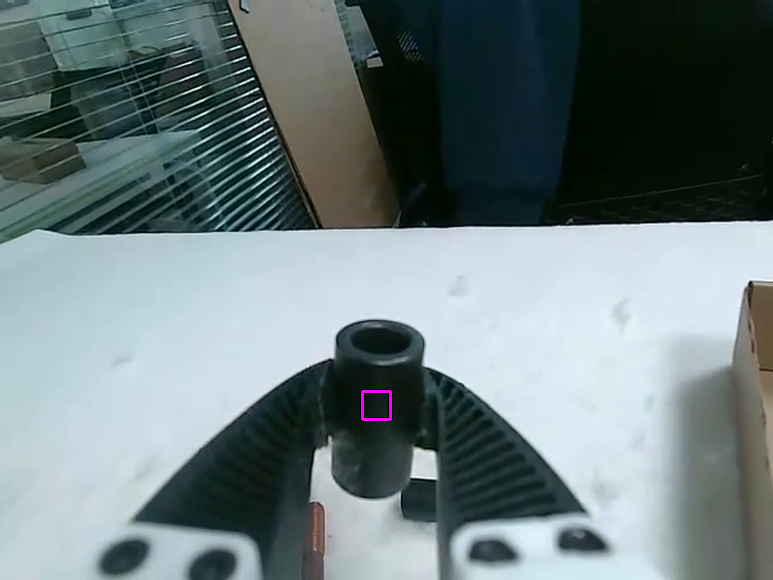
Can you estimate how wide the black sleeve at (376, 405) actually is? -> Approx. 23 millimetres.
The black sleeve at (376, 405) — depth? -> Approx. 119 millimetres.
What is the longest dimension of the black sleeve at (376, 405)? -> Approx. 43 millimetres.
